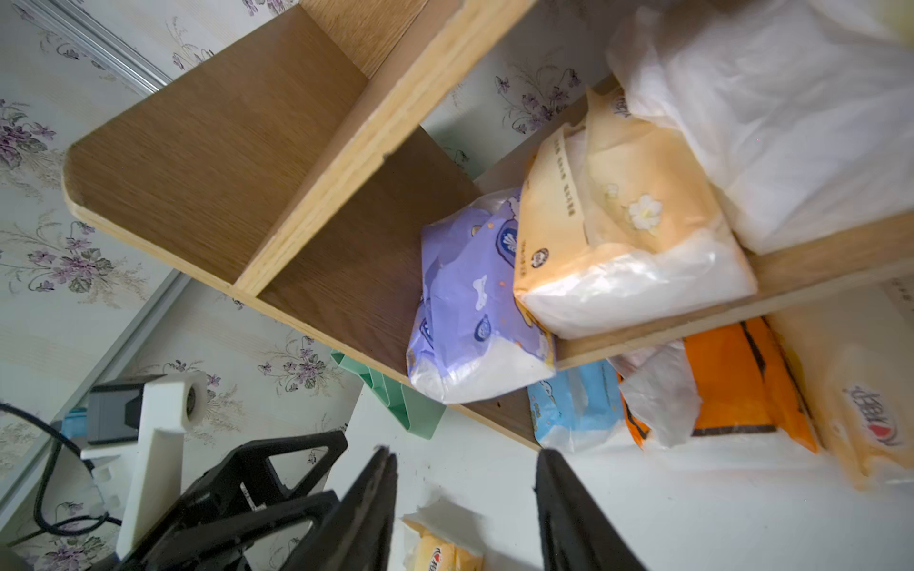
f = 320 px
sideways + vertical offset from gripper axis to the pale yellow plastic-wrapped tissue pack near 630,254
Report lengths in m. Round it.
0.07 right, then 0.04 up
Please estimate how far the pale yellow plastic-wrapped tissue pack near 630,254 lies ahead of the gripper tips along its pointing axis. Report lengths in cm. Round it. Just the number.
6
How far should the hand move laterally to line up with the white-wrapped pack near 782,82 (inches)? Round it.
4 right
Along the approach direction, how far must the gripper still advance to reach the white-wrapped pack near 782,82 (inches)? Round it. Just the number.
3
